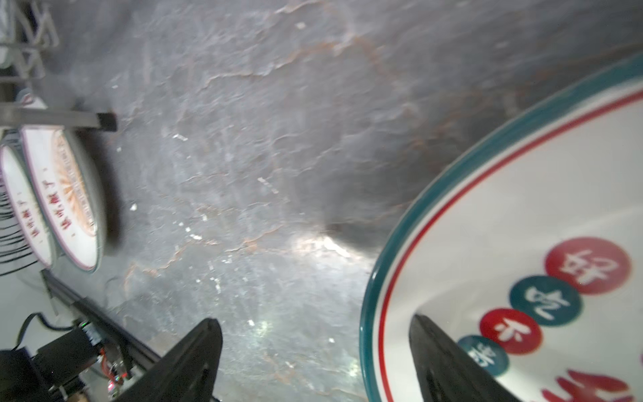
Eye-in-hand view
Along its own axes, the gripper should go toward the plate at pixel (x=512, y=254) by 0.067 m right and 0.039 m up.
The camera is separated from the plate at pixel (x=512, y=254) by 0.074 m.
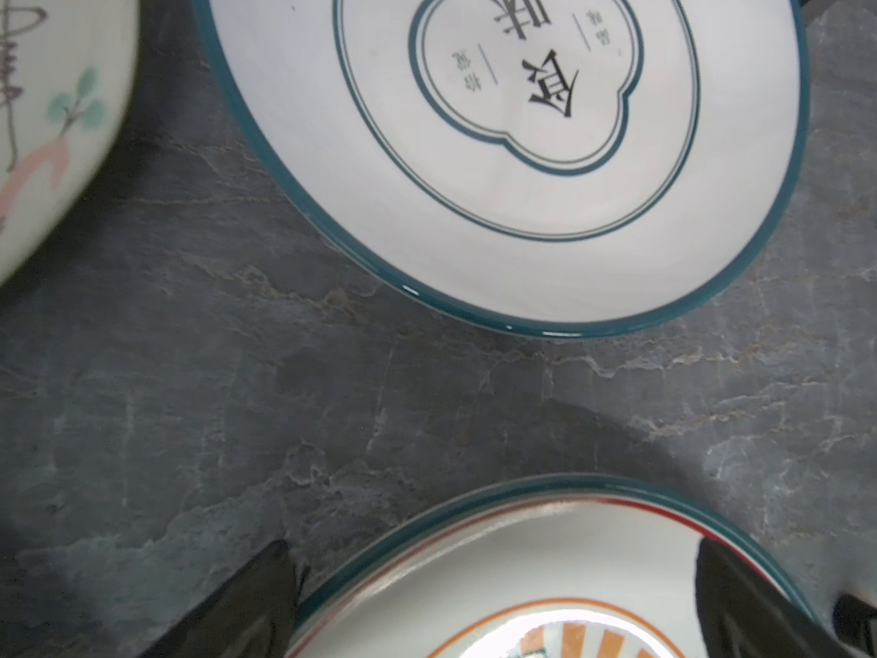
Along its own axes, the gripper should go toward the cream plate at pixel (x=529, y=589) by 0.010 m right and 0.032 m down.
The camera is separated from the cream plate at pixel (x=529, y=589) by 0.121 m.
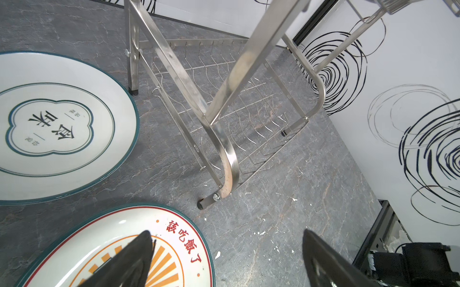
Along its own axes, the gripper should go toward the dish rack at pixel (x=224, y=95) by 0.002 m left and 0.064 m up.
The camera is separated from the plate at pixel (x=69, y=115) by 0.228 m.
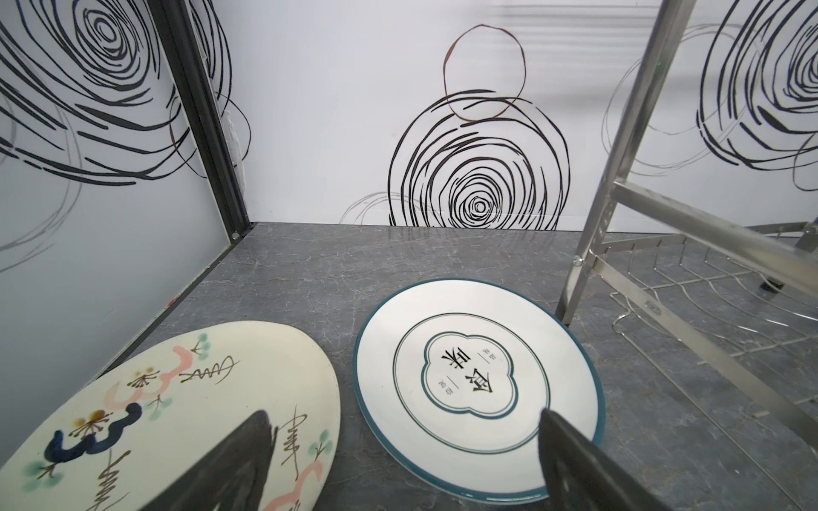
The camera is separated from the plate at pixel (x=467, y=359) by 0.261 m.
